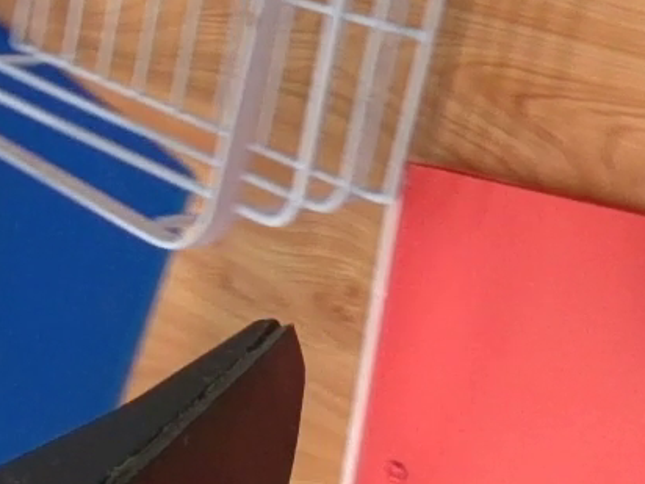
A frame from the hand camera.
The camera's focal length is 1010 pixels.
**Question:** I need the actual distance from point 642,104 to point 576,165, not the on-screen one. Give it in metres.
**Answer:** 0.033 m

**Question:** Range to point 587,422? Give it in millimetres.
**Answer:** 331 mm

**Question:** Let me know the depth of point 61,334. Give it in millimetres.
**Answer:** 564 mm

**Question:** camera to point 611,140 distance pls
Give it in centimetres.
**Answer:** 33.5 cm

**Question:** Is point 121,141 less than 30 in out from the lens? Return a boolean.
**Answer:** True

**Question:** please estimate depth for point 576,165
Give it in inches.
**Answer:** 13.6 in

